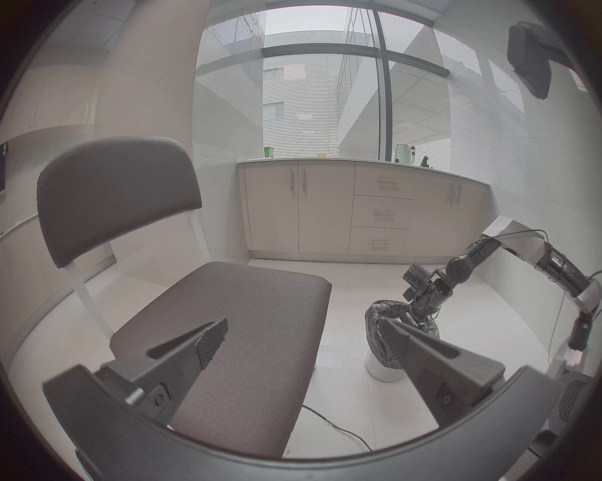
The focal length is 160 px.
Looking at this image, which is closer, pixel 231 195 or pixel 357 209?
pixel 231 195

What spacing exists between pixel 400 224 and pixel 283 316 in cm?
113.8

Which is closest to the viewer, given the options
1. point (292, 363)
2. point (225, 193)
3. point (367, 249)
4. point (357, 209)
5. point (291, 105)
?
point (292, 363)

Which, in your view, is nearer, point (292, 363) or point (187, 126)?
point (292, 363)

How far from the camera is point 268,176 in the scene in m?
1.042

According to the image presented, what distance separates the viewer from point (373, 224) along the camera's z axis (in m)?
1.099

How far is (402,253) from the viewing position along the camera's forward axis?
116.0 cm

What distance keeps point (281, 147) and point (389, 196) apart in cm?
111.1

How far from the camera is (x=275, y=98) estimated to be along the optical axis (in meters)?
1.282

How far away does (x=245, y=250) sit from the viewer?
48.76 inches

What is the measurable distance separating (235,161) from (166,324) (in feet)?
3.373

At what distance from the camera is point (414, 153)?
43.70 inches

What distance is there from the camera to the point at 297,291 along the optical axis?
0.331 metres

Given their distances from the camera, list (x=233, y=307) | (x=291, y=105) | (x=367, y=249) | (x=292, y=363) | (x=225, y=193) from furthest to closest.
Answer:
1. (x=291, y=105)
2. (x=367, y=249)
3. (x=225, y=193)
4. (x=233, y=307)
5. (x=292, y=363)

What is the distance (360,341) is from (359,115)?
1.779 m

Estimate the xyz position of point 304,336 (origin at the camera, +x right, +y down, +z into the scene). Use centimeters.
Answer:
(0.7, 14.9, 23.2)

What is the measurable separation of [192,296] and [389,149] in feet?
5.592

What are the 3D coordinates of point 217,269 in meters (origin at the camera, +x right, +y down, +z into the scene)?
(-0.223, 0.078, 0.406)

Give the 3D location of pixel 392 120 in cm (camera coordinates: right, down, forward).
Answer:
(87.9, -115.0, 119.3)

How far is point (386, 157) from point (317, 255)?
1094 mm

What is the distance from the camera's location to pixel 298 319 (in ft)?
0.856

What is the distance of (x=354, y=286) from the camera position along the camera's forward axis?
1.024 meters

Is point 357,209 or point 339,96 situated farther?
point 339,96
